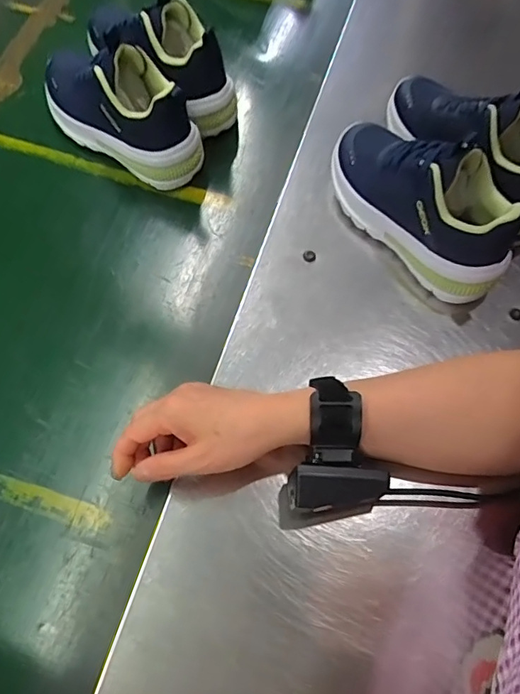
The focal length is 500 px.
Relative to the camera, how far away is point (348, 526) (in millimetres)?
369

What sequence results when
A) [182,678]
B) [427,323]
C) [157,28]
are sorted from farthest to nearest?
[157,28] → [427,323] → [182,678]

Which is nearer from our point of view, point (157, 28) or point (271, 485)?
point (271, 485)

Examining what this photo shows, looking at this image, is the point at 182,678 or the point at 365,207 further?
the point at 365,207

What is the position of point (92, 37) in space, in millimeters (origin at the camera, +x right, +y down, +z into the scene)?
(-193, -354, 607)

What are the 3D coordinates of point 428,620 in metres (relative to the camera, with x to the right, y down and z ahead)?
(0.132, 0.213, 0.376)

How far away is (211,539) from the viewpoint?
36.5cm

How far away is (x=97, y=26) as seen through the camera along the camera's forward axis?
1.959ft

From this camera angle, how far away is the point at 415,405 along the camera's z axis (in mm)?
357

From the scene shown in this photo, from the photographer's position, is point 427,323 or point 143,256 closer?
point 427,323

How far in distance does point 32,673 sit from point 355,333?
446 mm

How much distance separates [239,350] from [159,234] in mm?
180

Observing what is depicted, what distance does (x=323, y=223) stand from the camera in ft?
1.68

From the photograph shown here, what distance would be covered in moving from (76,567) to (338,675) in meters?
0.21

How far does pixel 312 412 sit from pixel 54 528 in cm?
23.4

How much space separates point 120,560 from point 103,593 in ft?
0.09

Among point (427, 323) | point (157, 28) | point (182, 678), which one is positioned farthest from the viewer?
point (157, 28)

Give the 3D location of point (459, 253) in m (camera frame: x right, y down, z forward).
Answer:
(0.166, -0.076, 0.427)

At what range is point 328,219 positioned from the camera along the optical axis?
1.682 feet

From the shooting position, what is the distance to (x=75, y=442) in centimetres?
43.2

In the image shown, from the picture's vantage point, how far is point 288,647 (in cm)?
33.6

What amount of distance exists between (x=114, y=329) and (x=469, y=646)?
1.314ft

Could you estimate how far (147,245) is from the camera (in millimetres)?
537
